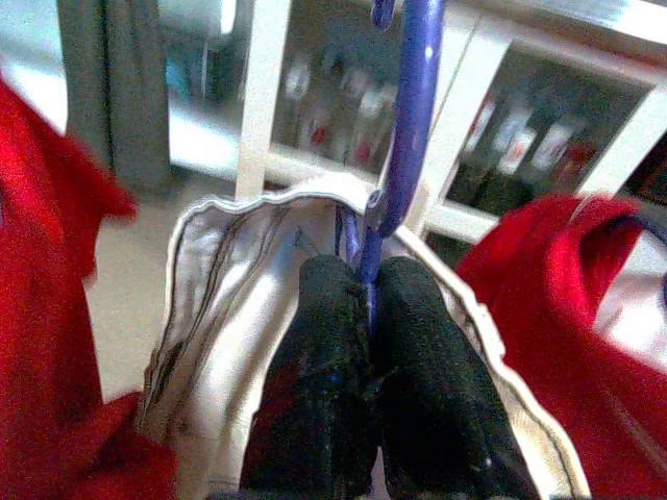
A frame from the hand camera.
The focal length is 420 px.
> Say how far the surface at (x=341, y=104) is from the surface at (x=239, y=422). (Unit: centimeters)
75.1 cm
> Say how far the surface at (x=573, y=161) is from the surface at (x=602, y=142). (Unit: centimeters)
5.8 cm
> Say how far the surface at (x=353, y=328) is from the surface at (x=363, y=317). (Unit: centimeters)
0.6 cm
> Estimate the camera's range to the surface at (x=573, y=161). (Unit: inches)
30.7 in
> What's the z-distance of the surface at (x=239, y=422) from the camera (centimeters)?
16.2 cm
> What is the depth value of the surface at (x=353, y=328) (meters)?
0.069 m
